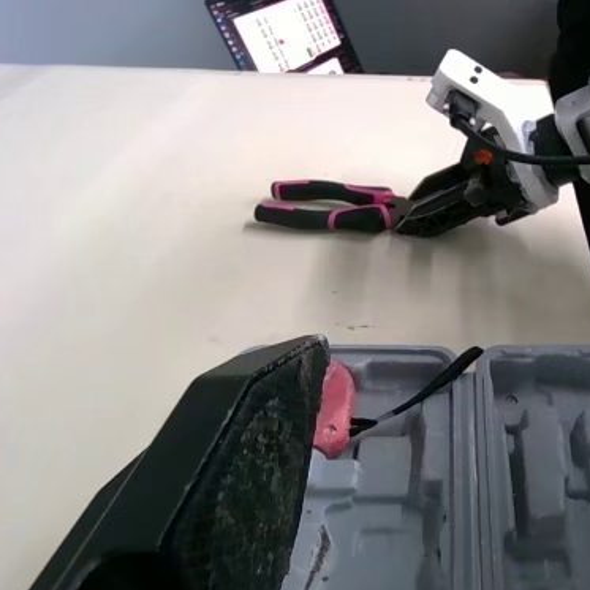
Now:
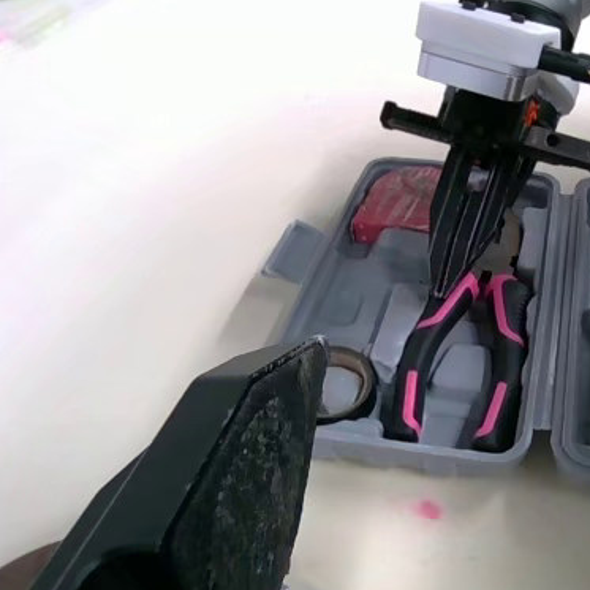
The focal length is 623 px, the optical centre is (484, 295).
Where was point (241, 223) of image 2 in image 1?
[78, 450]
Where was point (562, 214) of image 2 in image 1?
[466, 399]
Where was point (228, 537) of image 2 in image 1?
on the gripper
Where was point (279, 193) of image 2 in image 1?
[128, 400]
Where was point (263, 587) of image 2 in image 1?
on the gripper
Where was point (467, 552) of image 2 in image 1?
out of view
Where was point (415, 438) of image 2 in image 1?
out of view
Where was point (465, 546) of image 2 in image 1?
out of view
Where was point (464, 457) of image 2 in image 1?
out of view
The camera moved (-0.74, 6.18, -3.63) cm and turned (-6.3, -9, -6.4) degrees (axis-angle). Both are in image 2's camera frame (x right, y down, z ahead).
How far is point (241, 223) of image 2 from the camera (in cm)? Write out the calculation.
In image 1: (78, 450)
Lens distortion: too large to triangulate
Estimated depth ~ 36.0 cm
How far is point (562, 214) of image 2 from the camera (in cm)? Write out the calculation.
In image 1: (466, 399)
Lens distortion: small
Corrected for the turn = (466, 399) rotated by (6.3, 9, 6.4) degrees = (556, 333)
Disparity in y = 333 - 214 = 119 px
Pixels from centre = 333 - 295 = 38 px
Depth = (focal length * move down - pixels from centre * move ahead) / disparity = (623 * 6.18 - 38 * (-3.63)) / 119 = (3850.14 - (-137.94)) / 119 = 3988.08 / 119 = 33.5 cm
